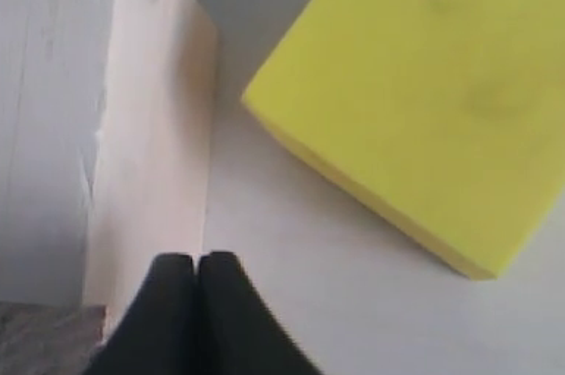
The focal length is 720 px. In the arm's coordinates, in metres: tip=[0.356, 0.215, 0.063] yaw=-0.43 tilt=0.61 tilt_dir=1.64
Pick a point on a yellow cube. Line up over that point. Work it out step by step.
Yellow cube: pixel (458, 65)
Where the gripper would land: (284, 278)
Gap right in the image: about 0.045 m
Gap up in the image: about 0.046 m
Image right, in the arm's axes = (cos(yaw), sin(yaw)) = (cos(-0.43), sin(-0.43)) = (0.909, -0.417)
Image up, in the arm's axes = (-sin(yaw), cos(yaw)) = (0.417, 0.909)
Move = gap right * image right + gap up * image up = 0.045 * (0.909, -0.417) + 0.046 * (0.417, 0.909) = (0.060, 0.023) m
New position = tip + move = (0.356, 0.215) + (0.060, 0.023) = (0.416, 0.238) m
Length of the move = sqrt(0.060^2 + 0.023^2) = 0.064 m
Lined up before the move (within 0.02 m)? 0.064 >= 0.02, so no
